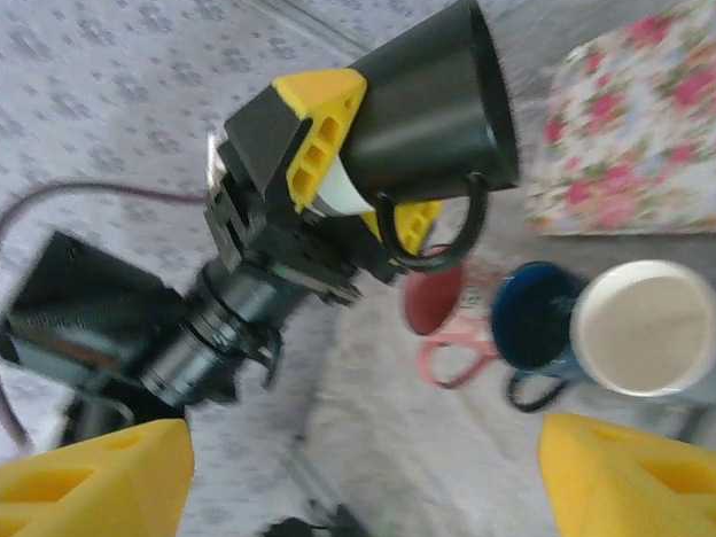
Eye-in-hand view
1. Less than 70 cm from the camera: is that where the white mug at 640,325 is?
yep
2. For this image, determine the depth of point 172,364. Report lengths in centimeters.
The camera is 24.8 cm from point 172,364.
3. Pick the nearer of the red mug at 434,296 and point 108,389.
Point 108,389 is closer to the camera.
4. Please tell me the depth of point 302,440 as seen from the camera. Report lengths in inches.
It's 32.4 in away.
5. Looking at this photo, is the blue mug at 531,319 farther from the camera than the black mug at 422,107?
yep
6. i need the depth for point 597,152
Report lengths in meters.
0.436 m, roughly.
